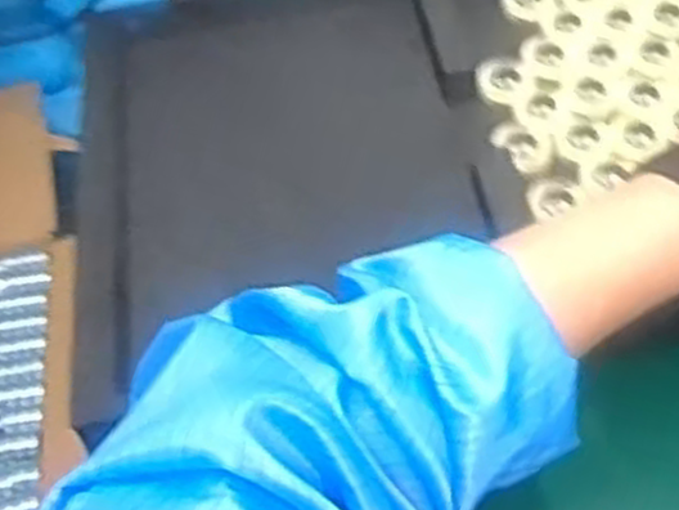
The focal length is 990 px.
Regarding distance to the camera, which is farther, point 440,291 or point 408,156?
point 408,156

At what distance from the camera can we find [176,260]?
51.0 centimetres

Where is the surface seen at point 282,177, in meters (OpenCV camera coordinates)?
(-0.030, -0.042, 0.535)

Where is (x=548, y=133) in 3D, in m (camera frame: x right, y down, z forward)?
(0.111, -0.064, 0.513)

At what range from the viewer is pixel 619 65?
1.761 feet

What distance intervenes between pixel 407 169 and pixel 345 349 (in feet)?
0.757

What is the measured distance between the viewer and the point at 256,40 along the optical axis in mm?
585

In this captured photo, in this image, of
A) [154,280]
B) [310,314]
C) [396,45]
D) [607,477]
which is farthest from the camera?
[396,45]

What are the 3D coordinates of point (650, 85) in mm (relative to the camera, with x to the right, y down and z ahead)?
(170, -92, 524)

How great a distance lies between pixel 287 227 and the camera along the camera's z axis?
0.519 meters

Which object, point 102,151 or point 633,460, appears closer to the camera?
point 633,460

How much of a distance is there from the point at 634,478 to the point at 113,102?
342mm

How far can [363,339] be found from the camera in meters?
0.306

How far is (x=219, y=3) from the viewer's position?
599 mm

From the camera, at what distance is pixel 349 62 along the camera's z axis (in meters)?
0.568

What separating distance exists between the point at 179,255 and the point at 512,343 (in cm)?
23.7

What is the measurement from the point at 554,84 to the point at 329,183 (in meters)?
0.136

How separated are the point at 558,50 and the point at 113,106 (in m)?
0.251

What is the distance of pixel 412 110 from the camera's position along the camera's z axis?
1.783ft

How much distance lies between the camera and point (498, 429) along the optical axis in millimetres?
319

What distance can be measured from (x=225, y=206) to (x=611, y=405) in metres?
0.223

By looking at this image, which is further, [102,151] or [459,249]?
[102,151]

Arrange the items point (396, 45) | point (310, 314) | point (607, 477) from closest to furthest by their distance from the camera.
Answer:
point (310, 314) → point (607, 477) → point (396, 45)
